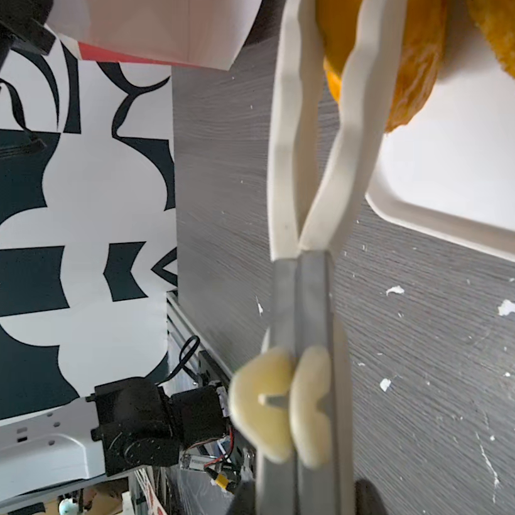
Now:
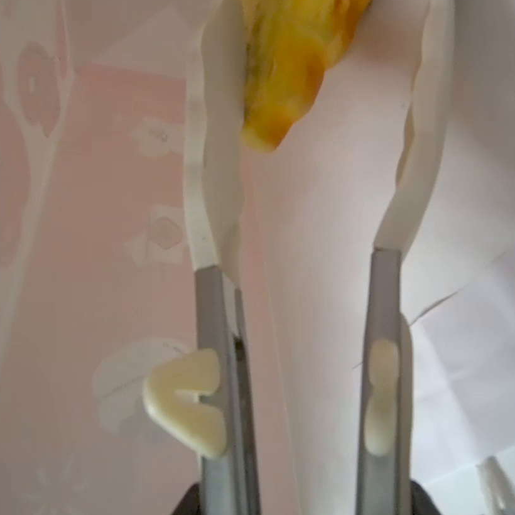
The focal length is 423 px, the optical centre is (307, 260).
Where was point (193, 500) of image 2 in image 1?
on the gripper
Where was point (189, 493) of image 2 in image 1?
on the gripper
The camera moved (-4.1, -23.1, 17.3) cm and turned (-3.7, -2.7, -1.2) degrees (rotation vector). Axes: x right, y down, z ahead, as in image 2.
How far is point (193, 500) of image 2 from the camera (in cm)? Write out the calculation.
Match in image 1: it moves with the camera, so can't triangulate
Estimated depth ≈ 8.5 cm
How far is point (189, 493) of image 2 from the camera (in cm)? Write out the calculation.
Match in image 1: it moves with the camera, so can't triangulate
Estimated depth ≈ 8.6 cm
